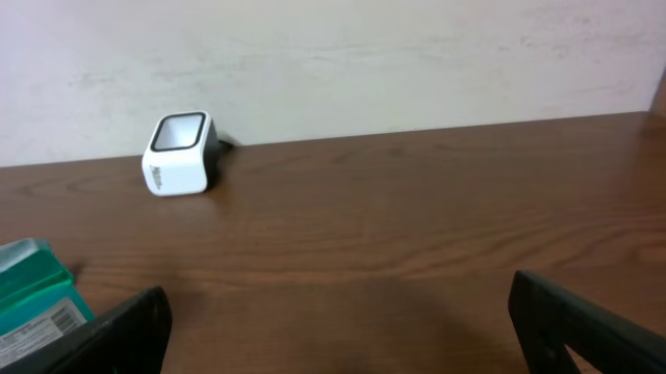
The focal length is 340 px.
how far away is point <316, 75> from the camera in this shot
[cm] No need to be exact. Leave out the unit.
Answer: 55
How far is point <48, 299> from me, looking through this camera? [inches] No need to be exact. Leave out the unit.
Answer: 8
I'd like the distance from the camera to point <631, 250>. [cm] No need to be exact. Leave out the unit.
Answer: 31
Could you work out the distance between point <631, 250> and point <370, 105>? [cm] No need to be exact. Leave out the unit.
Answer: 39
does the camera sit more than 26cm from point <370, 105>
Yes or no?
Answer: yes
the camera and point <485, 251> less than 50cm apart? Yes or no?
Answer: yes
